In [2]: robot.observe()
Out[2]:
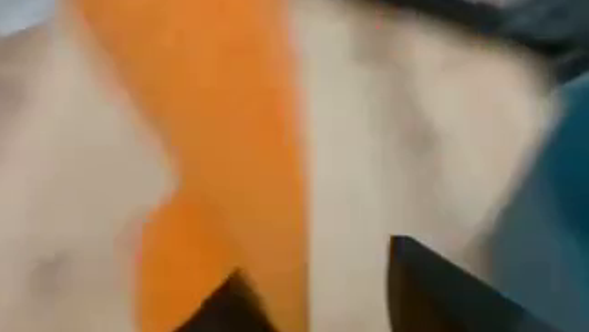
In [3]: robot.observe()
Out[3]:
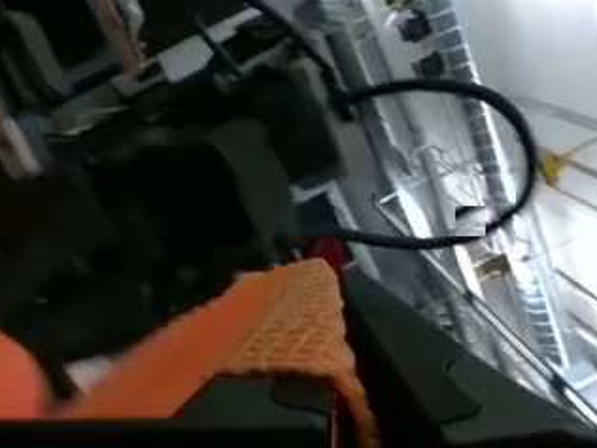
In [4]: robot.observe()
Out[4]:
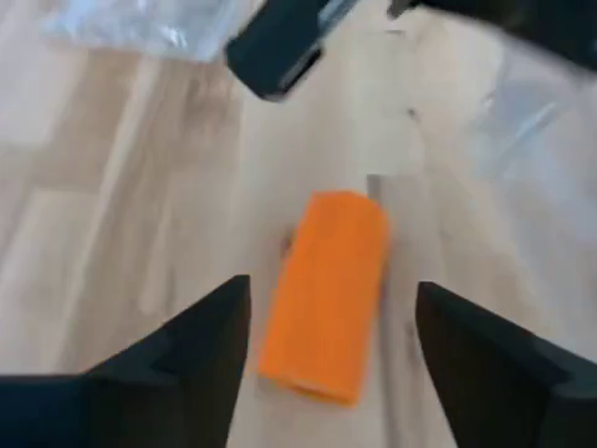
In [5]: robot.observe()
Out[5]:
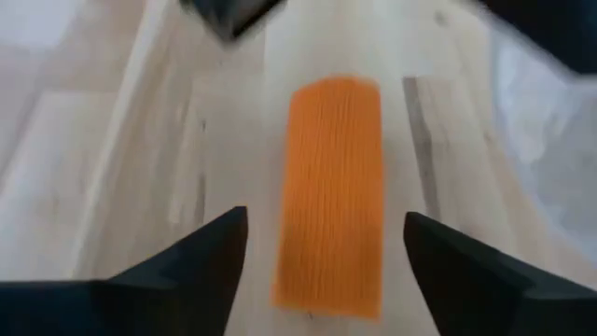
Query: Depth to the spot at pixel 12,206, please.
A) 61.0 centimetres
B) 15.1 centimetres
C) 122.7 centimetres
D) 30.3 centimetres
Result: B
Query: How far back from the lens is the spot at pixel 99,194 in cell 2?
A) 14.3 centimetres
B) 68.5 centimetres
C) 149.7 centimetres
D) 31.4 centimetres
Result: D
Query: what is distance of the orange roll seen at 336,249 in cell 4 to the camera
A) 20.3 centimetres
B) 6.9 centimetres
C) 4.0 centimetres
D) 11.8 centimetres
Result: A
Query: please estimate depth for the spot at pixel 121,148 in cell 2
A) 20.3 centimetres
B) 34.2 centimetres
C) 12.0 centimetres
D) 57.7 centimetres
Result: B
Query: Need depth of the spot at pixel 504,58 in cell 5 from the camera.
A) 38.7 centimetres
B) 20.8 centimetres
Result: B
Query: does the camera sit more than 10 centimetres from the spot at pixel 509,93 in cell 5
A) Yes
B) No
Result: A
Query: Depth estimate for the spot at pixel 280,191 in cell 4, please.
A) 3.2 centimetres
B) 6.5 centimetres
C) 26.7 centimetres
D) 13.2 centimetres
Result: C
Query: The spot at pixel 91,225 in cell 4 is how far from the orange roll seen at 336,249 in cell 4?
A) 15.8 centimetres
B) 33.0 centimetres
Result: A
